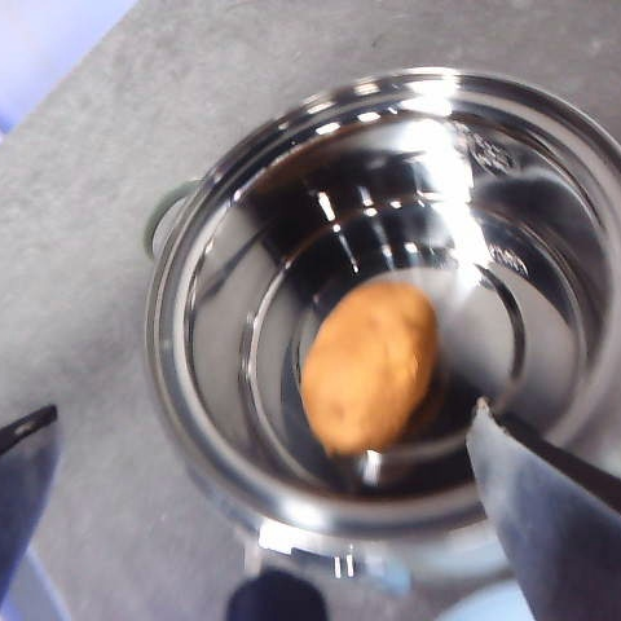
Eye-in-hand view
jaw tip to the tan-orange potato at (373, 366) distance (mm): 154
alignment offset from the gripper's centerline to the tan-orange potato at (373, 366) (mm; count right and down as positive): [51, 55]
